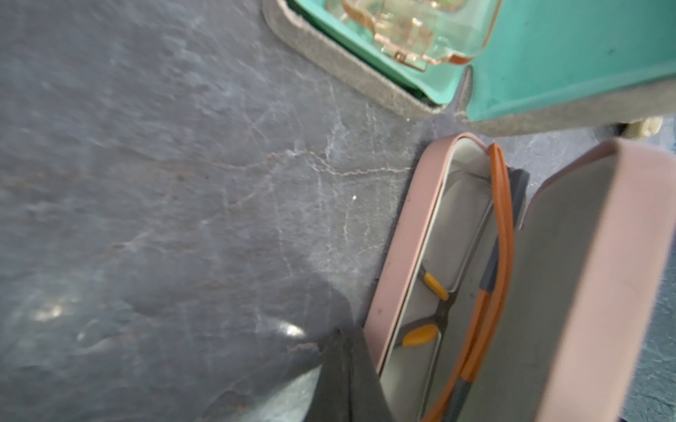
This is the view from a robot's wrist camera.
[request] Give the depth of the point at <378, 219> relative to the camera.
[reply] ~0.099 metres
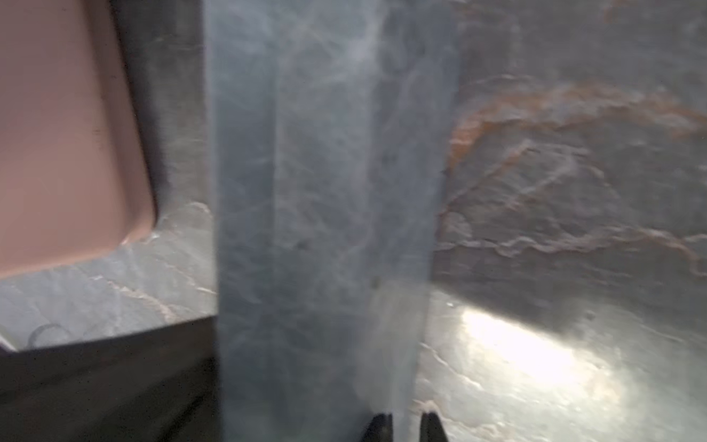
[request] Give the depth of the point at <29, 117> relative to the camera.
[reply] ~0.138 metres
